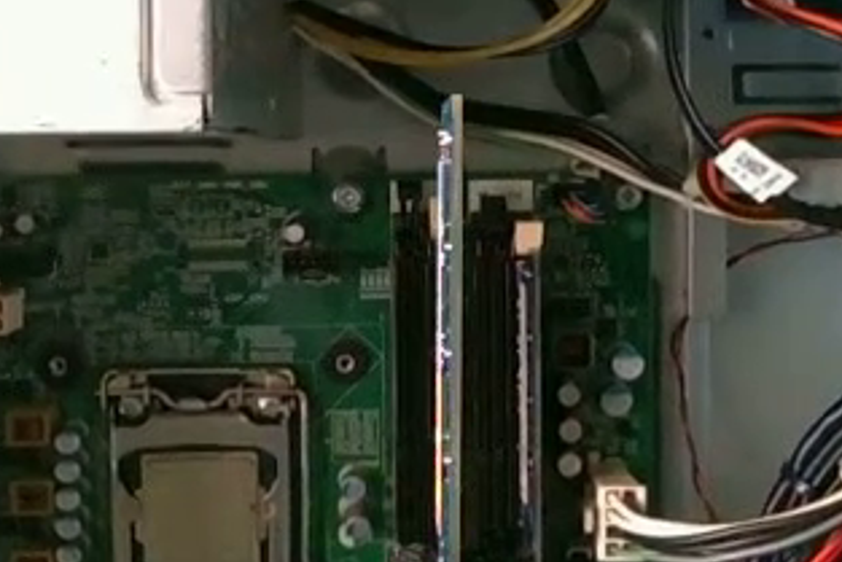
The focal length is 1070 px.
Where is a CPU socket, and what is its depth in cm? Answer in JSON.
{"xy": [208, 461], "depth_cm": 27.6}
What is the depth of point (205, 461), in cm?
27.6
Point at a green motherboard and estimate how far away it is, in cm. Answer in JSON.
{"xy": [76, 412], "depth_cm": 28.0}
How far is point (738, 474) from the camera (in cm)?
29.8
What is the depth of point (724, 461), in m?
0.30
